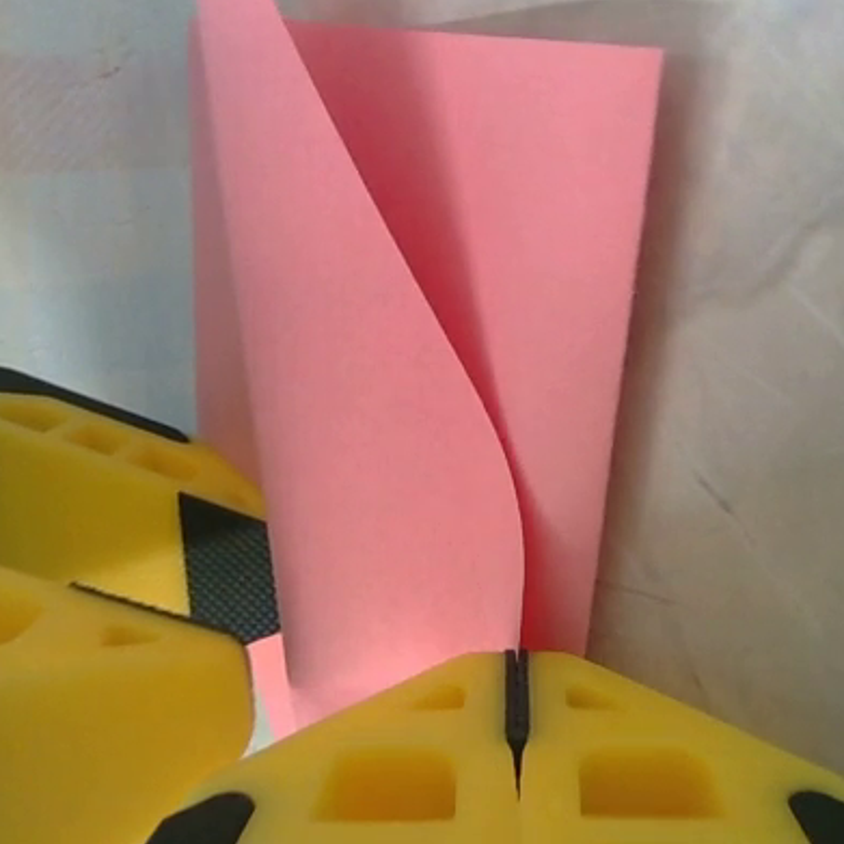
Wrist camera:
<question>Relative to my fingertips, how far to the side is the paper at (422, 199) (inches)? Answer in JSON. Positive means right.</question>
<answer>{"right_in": -0.4}</answer>
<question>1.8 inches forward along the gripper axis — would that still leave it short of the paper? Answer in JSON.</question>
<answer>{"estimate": false}</answer>
